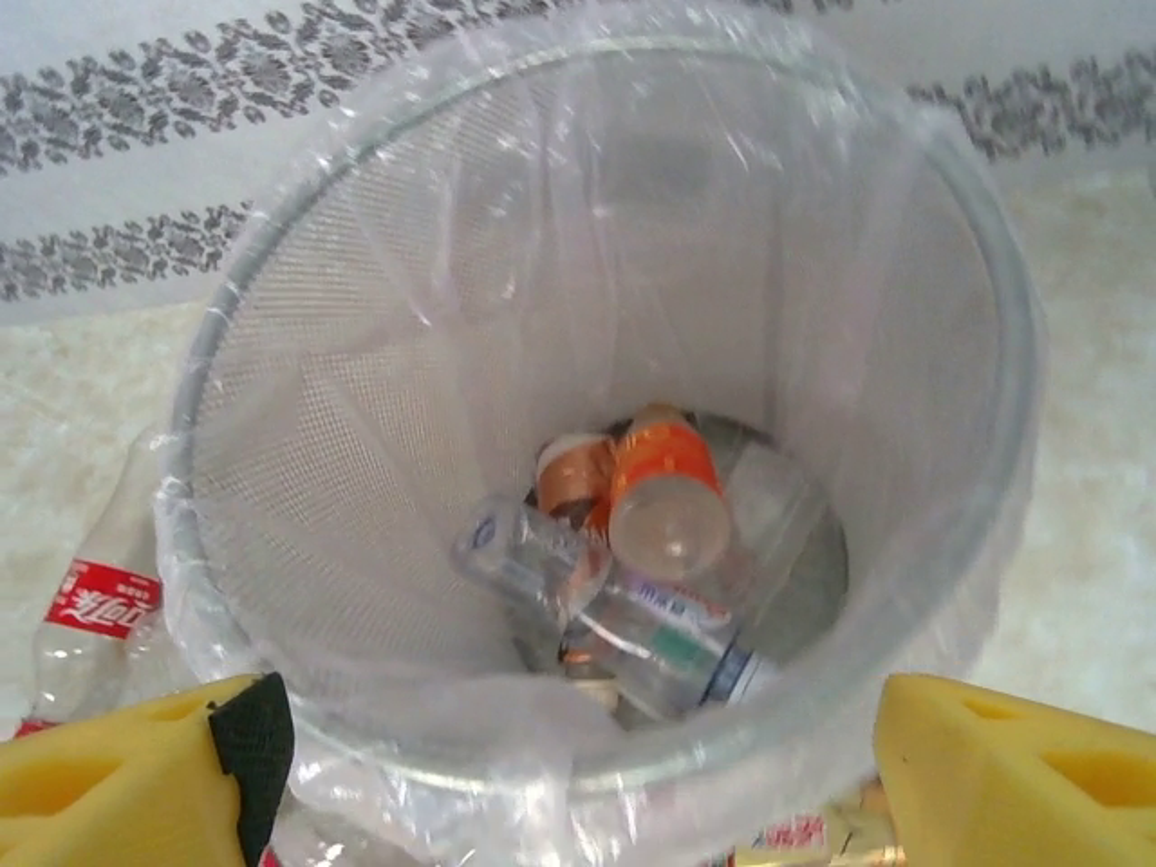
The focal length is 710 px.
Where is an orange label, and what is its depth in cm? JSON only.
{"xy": [660, 450], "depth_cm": 37.0}
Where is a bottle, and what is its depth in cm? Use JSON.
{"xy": [111, 587], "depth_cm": 49.9}
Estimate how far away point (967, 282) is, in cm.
20.2
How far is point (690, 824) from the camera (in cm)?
14.4
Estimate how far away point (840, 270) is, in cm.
28.0
